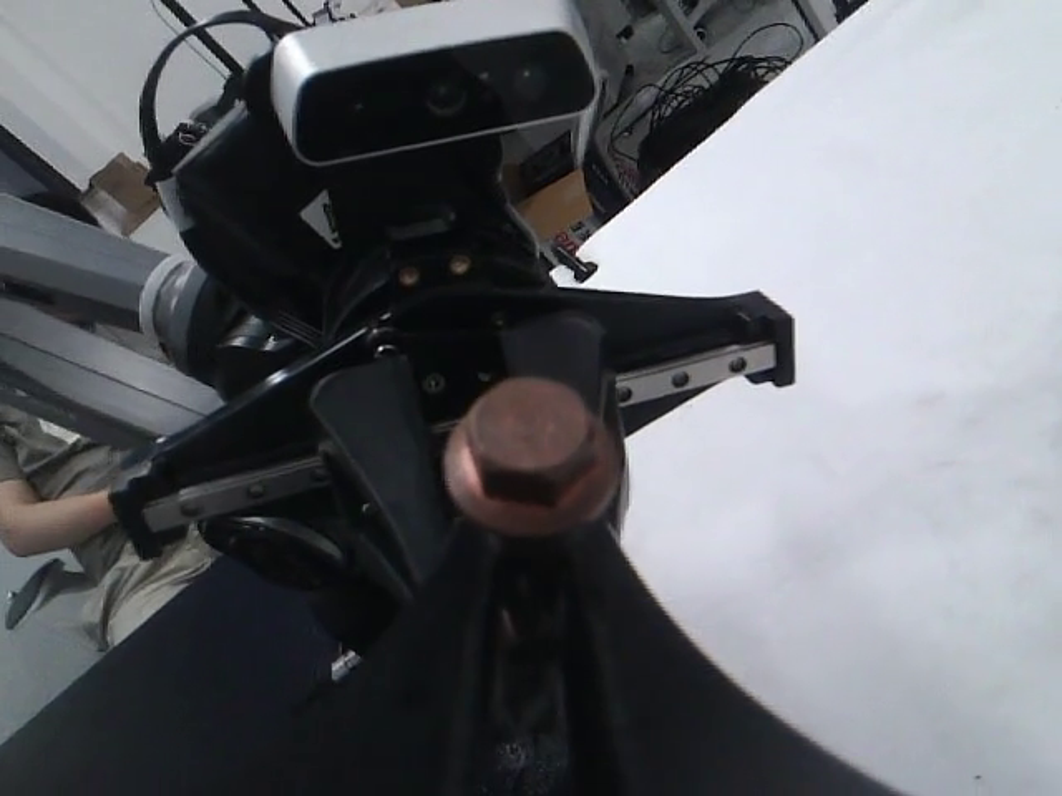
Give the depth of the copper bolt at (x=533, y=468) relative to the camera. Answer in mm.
93 millimetres.
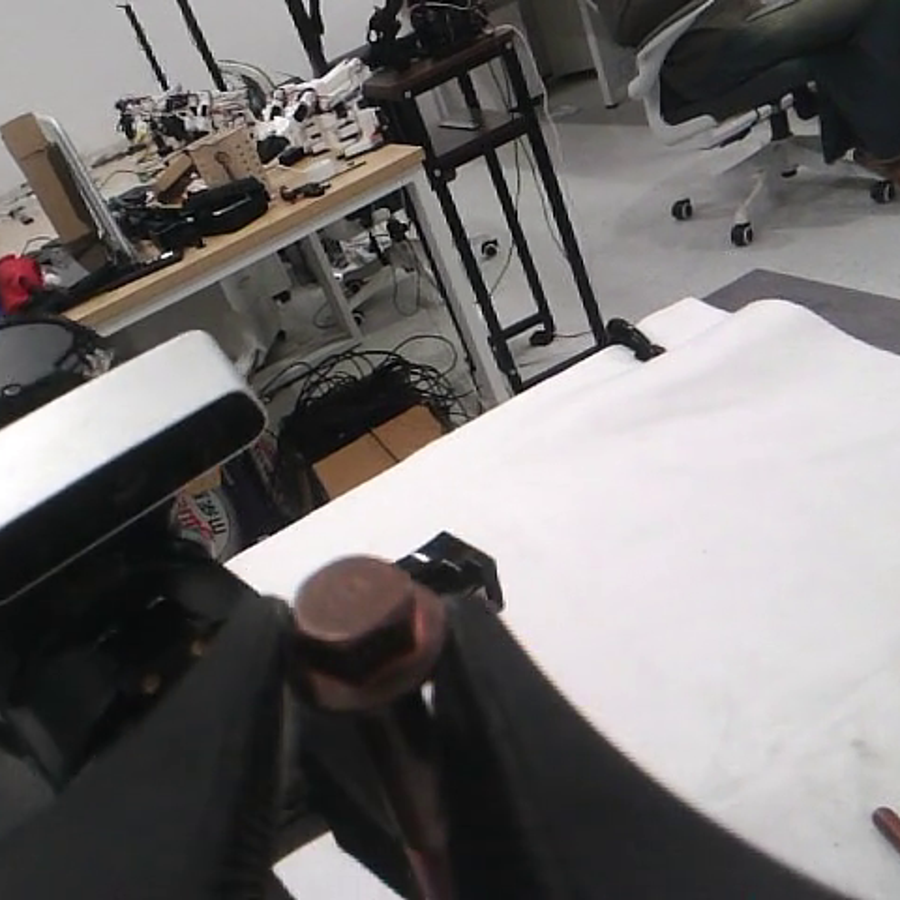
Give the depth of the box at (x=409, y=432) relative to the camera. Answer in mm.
2060 millimetres.
